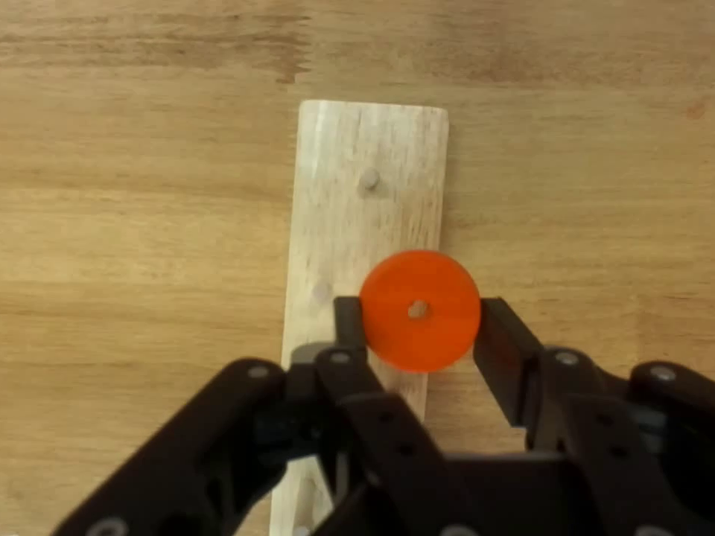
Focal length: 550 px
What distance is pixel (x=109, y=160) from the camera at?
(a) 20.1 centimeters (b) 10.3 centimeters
a

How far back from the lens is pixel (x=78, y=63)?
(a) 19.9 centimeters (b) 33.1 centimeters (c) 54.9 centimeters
a

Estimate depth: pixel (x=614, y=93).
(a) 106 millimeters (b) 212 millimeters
b

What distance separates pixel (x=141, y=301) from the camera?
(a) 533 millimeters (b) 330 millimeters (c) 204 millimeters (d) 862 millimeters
c

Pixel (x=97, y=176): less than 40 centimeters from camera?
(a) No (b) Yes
b

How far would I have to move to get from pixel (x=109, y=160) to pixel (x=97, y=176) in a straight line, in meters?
0.008 meters

